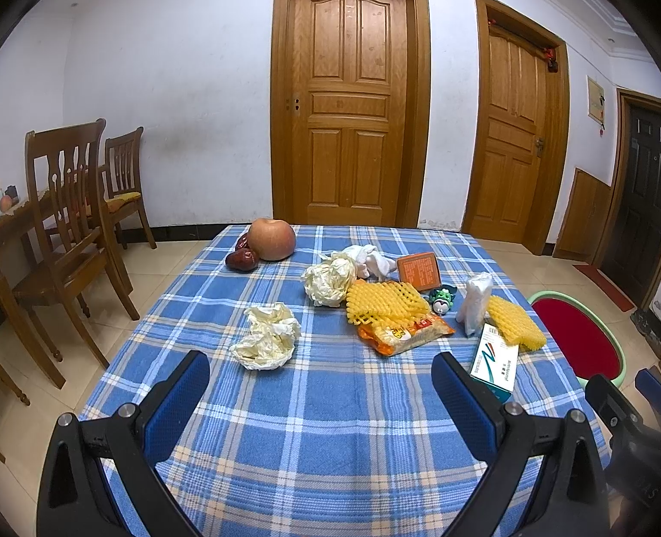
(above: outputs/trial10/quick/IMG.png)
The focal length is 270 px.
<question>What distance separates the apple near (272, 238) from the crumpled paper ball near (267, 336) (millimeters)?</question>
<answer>193</answer>
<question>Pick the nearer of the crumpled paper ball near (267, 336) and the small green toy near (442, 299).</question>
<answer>crumpled paper ball</answer>
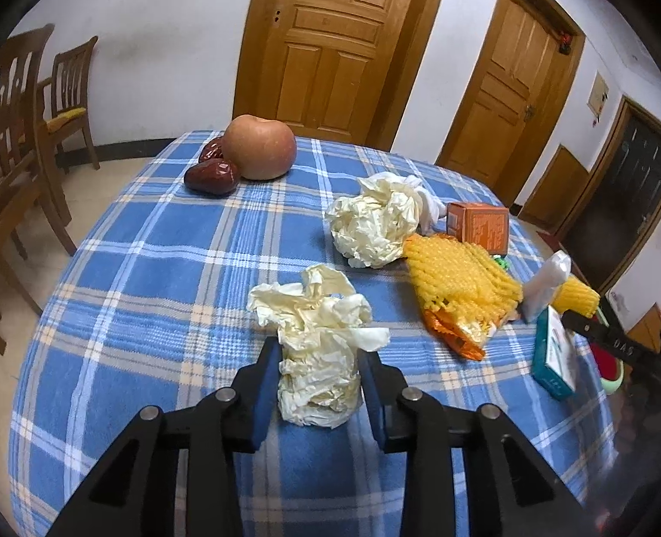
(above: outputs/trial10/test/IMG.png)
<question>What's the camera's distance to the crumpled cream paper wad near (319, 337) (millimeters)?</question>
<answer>102</answer>
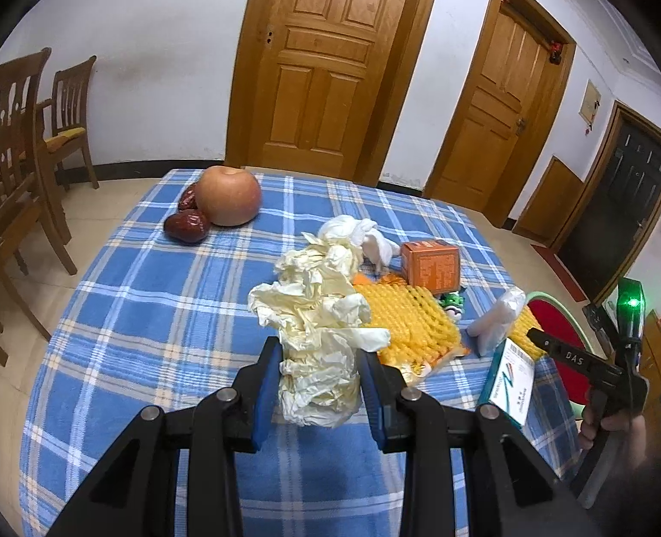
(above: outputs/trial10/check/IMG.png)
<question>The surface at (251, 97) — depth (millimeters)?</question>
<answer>1341</answer>
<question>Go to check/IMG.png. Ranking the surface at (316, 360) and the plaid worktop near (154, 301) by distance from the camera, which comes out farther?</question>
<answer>plaid worktop near (154, 301)</answer>
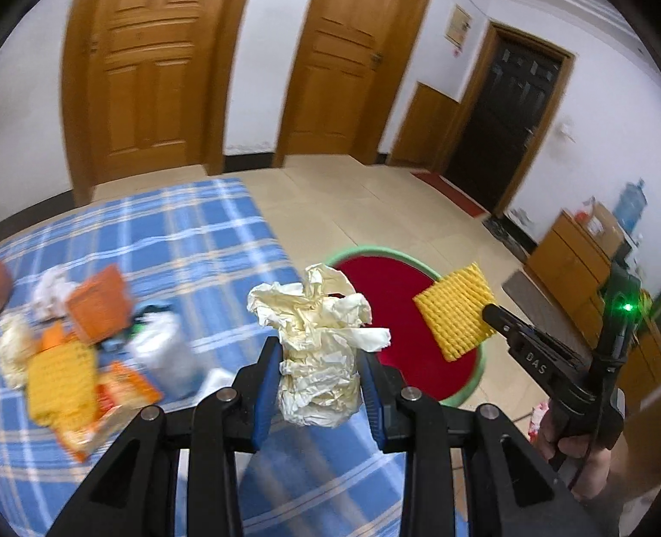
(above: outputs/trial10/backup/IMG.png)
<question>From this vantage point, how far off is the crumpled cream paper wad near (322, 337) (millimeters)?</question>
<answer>104</answer>
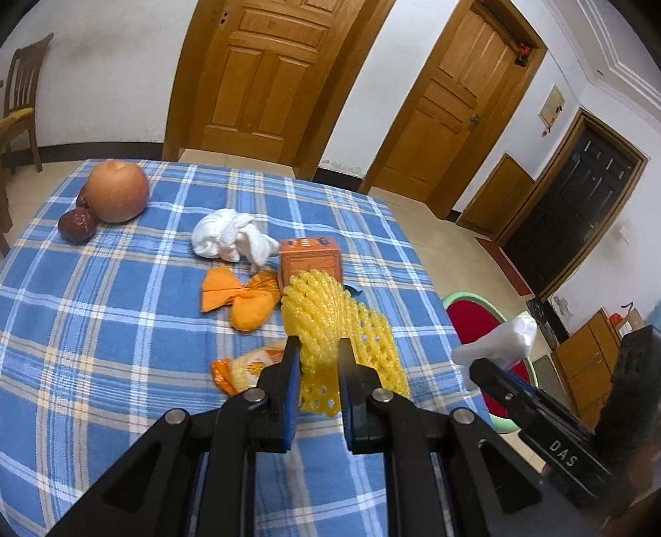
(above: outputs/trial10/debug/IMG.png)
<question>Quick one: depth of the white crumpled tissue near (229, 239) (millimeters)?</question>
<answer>220</answer>
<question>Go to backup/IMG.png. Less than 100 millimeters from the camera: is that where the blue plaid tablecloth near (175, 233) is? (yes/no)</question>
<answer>no</answer>
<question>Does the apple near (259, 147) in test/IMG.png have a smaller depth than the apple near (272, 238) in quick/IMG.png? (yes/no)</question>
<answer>yes</answer>
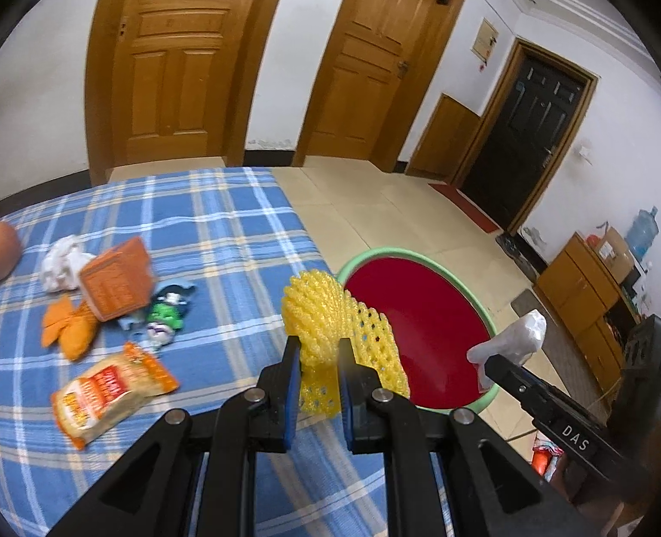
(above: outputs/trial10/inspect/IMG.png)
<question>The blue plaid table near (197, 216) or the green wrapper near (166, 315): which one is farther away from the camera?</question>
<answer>blue plaid table</answer>
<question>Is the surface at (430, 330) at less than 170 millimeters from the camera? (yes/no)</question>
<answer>no</answer>
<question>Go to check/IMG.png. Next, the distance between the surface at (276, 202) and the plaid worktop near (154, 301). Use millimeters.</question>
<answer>206</answer>
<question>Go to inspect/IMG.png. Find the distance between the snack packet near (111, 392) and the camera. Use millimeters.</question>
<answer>111</answer>
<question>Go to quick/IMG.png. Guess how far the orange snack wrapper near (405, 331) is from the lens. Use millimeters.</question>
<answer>253</answer>
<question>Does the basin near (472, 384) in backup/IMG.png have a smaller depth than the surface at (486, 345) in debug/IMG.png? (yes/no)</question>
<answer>no</answer>
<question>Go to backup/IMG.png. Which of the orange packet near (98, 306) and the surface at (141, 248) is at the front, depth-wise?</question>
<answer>orange packet near (98, 306)</answer>
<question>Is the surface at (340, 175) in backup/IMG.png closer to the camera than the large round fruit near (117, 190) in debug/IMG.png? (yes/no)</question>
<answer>no</answer>
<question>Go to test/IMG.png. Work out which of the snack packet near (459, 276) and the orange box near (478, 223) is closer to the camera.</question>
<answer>snack packet</answer>
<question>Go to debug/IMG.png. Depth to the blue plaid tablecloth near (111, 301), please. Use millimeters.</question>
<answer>162</answer>
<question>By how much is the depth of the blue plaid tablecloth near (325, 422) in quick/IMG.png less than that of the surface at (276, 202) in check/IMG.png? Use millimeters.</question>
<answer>152</answer>
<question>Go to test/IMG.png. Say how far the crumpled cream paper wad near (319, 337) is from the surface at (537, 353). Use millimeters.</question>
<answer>201</answer>
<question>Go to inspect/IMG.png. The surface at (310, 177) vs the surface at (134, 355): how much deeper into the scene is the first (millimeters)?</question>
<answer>1539</answer>
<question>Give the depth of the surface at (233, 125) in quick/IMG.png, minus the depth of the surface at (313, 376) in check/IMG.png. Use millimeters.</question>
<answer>1299</answer>
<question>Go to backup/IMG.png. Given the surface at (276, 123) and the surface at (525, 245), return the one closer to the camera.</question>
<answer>surface at (276, 123)</answer>
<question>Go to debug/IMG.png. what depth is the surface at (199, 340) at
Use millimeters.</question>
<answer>179</answer>
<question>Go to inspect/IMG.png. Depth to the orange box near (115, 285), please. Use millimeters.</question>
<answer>138</answer>
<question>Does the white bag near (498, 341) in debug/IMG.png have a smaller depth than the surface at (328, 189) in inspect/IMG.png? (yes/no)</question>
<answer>yes</answer>
